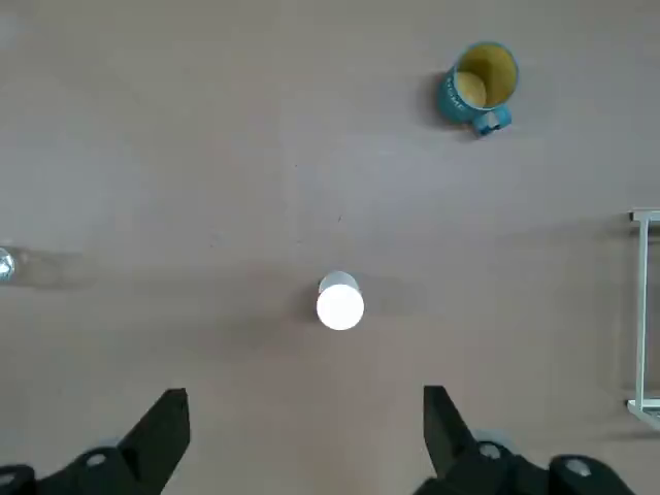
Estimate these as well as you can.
At what distance from the camera does the surface at x=137, y=285 appear? Give it in m. 0.609
Estimate the camera's range to the surface at x=472, y=112. Give it in m. 0.528
Could you estimate how far the surface at x=131, y=310 is from the camera? Give it in m. 0.612
How far away from the viewer does the surface at x=173, y=132 sit? Give it in m. 0.589
In this picture, how far from the camera is the surface at x=528, y=272? Give it in m. 0.601
Report the depth value at the surface at x=613, y=20. Give it in m. 0.571
Quick sanity check: the surface at x=46, y=100 more than 0.9 meters out from the camera? no
